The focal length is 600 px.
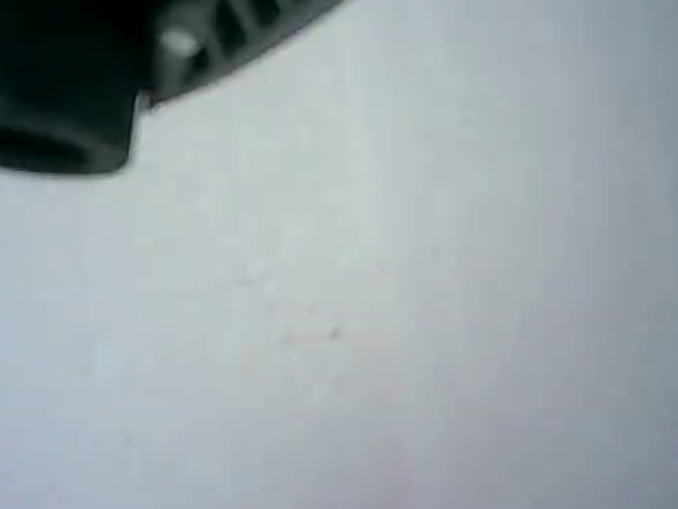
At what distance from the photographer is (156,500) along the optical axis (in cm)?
27.8

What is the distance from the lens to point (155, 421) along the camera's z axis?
28.0cm

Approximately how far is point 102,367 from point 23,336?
1.56 inches

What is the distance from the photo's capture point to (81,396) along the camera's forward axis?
279mm

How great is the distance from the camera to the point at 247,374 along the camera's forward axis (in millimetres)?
283

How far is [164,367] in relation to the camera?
0.281m

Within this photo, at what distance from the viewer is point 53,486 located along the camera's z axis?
27.7cm

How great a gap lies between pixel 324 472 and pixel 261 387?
5.0 cm

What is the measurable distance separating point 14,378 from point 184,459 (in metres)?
0.089

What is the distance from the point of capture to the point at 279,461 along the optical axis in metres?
0.282

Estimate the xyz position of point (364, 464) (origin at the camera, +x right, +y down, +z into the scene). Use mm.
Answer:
(12, 99, 283)

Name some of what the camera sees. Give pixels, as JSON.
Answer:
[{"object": "black sleeve", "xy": [16, 85]}]

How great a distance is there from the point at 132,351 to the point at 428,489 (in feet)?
0.507

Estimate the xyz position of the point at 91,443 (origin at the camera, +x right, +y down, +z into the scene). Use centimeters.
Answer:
(-11.6, 8.9, 27.8)

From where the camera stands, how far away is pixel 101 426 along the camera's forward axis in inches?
10.98
